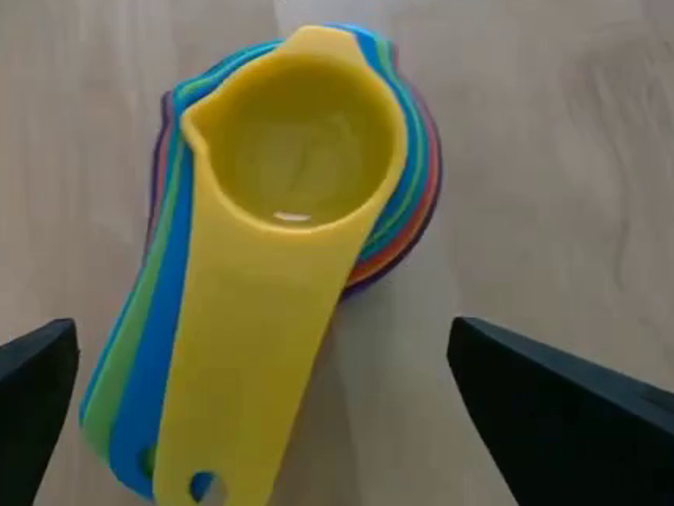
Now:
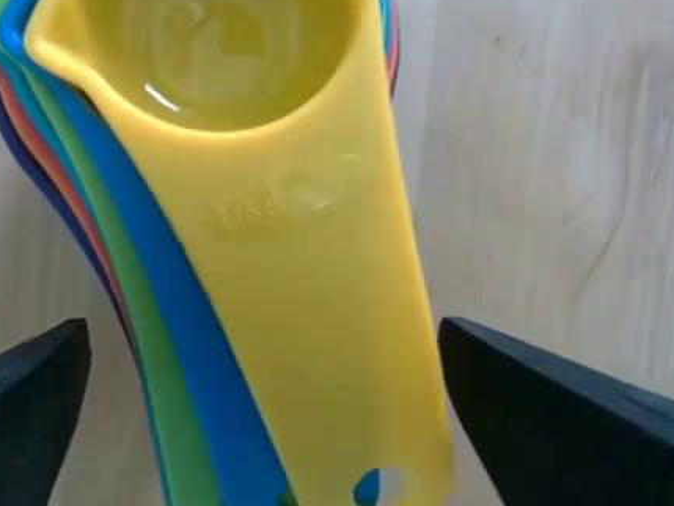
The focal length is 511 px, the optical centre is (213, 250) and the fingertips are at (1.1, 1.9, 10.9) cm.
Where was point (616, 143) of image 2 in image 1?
[597, 131]
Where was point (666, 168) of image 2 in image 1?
[654, 138]
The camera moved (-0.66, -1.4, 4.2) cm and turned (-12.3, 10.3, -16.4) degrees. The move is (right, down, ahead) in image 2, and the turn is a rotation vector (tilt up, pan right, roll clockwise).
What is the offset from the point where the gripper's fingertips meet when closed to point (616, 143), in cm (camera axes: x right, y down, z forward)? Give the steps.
Same point in image 1: (597, 131)
Lens distortion: small
Corrected for the turn = (597, 131) rotated by (12.3, -10.3, 16.4) degrees = (515, 127)
Parallax in x = 515 - 616 = -101 px
Pixels from centre = 515 - 213 = 302 px
Depth = (focal length × move right - pixels from centre × move ahead) / parallax = (511 × (-0.66) - 302 × 4.2) / (-101) = (-337.26 - 1268.4) / (-101) = -1605.66 / (-101) = 15.9 cm
Right of the camera ≈ 12.7 cm
Down from the camera ≈ -3.4 cm
Offset = (right, down, depth) - fingertips = (12.7, -3.4, 15.9) - (1.1, 1.9, 10.9) = (11.6, -5.3, 5.0) cm
Between the fingers? no
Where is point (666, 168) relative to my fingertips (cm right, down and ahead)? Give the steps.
Same point in image 1: (654, 138)
Lens distortion: small
Corrected for the turn = (654, 138) rotated by (12.3, -10.3, 16.4) degrees = (555, 150)
Parallax in x = 555 - 666 = -111 px
Pixels from centre = 555 - 213 = 342 px
Depth = (focal length × move right - pixels from centre × move ahead) / parallax = (511 × (-0.66) - 342 × 4.2) / (-111) = (-337.26 - 1436.4) / (-111) = -1773.66 / (-111) = 16.0 cm
Right of the camera ≈ 14.4 cm
Down from the camera ≈ -2.6 cm
Offset = (right, down, depth) - fingertips = (14.4, -2.6, 16.0) - (1.1, 1.9, 10.9) = (13.3, -4.5, 5.1) cm
Between the fingers? no
